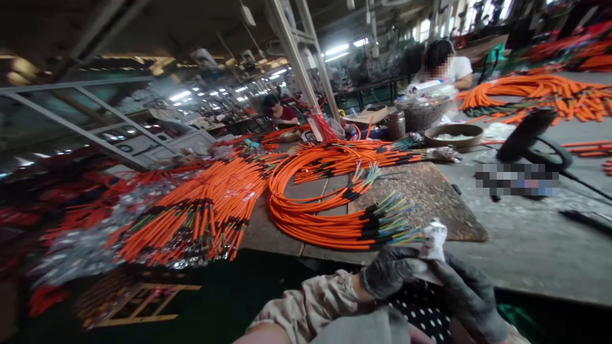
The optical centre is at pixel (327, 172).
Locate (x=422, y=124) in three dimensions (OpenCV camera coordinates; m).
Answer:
(0.509, -0.341, 0.803)

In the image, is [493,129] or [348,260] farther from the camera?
[493,129]

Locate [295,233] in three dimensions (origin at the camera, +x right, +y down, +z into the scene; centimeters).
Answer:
(-11.9, 30.4, 56.3)

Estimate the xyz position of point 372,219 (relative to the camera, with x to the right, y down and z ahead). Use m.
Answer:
(0.147, 0.202, 0.488)

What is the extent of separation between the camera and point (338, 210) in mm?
597

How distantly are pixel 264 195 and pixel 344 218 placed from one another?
51.0 cm

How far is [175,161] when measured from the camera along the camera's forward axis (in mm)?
1593

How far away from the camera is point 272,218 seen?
0.668 metres

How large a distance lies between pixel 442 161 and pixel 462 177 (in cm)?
11.3

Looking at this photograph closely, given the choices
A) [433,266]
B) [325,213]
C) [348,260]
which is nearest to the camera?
[433,266]

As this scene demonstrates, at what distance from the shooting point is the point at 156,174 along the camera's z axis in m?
1.349

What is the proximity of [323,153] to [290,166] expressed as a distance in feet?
0.743

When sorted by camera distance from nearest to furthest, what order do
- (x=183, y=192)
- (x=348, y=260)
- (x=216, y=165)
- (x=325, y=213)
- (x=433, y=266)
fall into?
(x=433, y=266) → (x=348, y=260) → (x=325, y=213) → (x=183, y=192) → (x=216, y=165)

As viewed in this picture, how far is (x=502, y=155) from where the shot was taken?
57.4 centimetres

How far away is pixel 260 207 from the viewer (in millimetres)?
781

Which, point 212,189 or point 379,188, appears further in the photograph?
point 212,189

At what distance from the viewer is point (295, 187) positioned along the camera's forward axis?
1153 mm

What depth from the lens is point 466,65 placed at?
1.218 meters

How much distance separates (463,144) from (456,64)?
124.3 cm

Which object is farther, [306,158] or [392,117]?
[306,158]

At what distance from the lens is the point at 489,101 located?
38.23 inches

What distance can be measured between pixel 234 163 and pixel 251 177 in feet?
0.485

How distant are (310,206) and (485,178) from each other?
2.504ft
